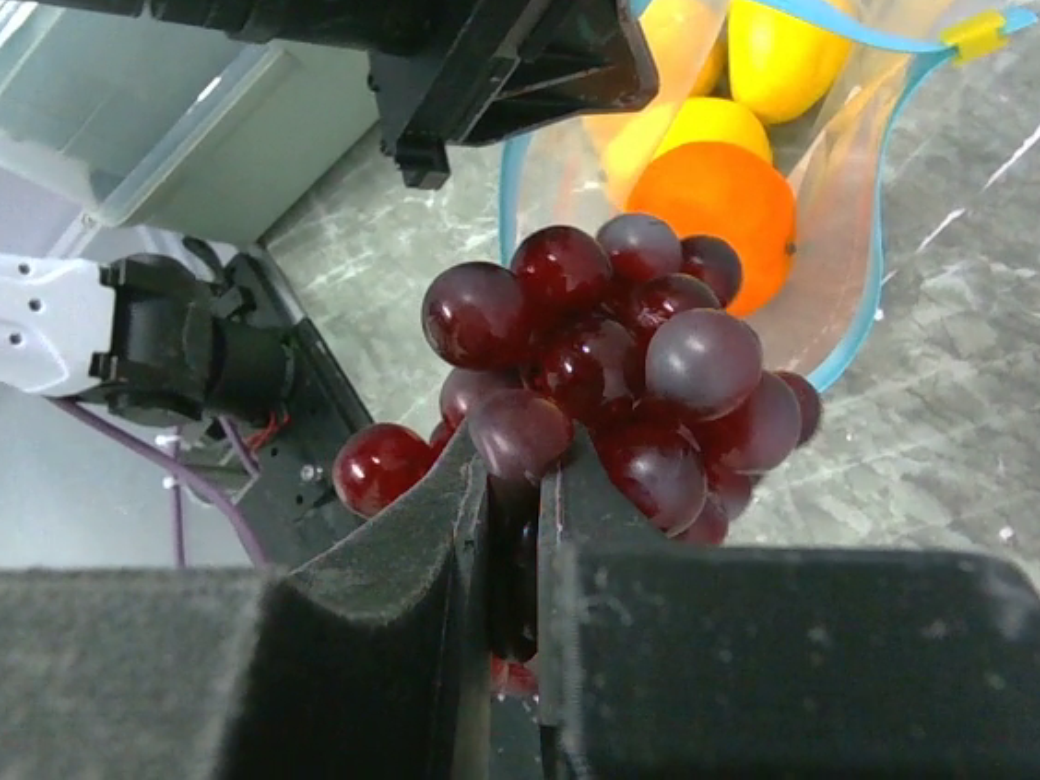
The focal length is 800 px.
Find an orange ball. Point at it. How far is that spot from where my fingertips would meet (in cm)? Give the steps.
Where the fingertips would meet: pixel (532, 434), depth ≈ 14.9 cm
Orange ball: pixel (709, 189), depth ≈ 31.6 cm
Forward = object depth − fingertip depth = 31.6 − 14.9 = 16.7 cm
Right of the fingertips ≈ 6.3 cm
Down from the fingertips ≈ -7.6 cm
Straight-line distance = √(forward² + right² + down²) = √(16.7² + 6.3² + (-7.6)²) = 19.4 cm
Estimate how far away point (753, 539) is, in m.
0.386
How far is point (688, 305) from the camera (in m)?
0.152
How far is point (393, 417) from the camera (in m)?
0.501
